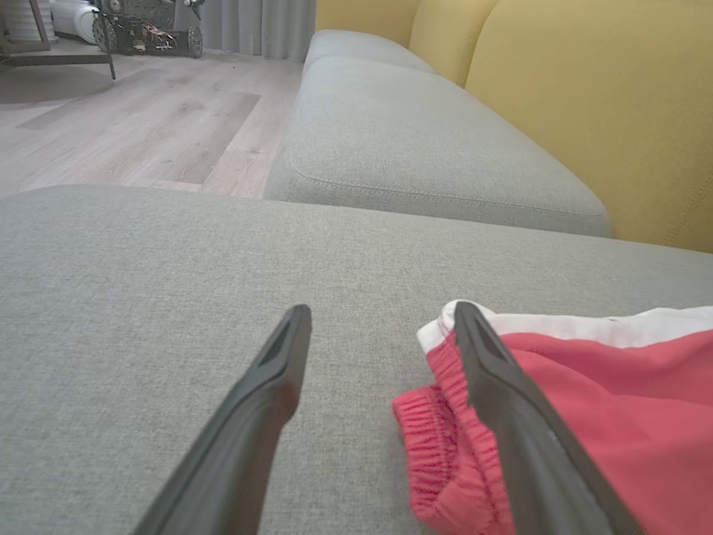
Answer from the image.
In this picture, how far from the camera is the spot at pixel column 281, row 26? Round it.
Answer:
311cm
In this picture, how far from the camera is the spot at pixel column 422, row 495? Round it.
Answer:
13cm
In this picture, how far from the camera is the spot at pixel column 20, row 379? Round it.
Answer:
17cm
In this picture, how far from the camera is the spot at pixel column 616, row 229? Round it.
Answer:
61cm
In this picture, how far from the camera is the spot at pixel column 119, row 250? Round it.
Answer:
26cm
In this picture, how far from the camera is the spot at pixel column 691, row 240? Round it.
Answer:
52cm
